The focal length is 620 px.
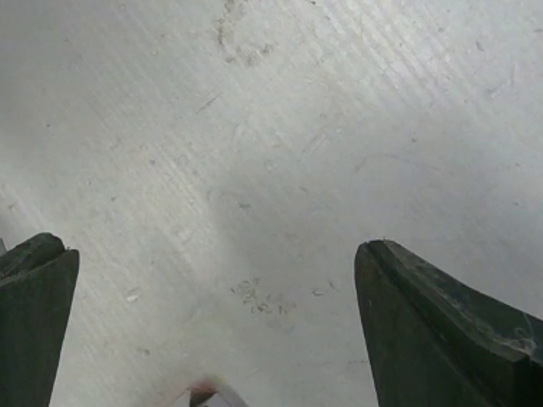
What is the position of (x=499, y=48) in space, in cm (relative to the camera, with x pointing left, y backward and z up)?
(-6.8, -18.9, 4.7)

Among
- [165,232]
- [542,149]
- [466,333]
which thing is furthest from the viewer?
[165,232]

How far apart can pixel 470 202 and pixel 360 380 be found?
6.7 centimetres

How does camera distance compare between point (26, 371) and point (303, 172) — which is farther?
point (303, 172)

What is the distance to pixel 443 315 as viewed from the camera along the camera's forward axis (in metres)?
0.10

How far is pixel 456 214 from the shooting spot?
0.645 ft

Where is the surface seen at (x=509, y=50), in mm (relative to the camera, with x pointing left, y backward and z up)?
(-70, -188, 46)

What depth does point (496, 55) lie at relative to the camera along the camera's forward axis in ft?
0.62

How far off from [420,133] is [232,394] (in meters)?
0.11

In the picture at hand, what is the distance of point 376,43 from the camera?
0.638ft

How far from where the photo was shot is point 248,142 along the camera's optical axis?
205 mm

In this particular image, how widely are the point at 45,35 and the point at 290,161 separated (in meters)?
0.10

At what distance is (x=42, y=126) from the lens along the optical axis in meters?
0.22

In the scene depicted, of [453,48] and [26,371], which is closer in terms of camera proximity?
[26,371]

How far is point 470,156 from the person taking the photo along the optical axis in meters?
0.19

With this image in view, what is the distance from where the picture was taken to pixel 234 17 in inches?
7.93

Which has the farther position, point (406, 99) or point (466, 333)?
point (406, 99)

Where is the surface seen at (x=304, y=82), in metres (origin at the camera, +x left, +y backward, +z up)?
(-0.010, -0.200, 0.039)

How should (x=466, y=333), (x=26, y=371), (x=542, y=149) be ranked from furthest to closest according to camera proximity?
(x=542, y=149) > (x=26, y=371) > (x=466, y=333)

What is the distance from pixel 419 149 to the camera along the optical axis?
196 mm

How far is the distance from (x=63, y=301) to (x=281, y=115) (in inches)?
3.68

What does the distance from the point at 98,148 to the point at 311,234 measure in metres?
0.08

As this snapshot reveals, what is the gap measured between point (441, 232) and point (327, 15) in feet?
0.25
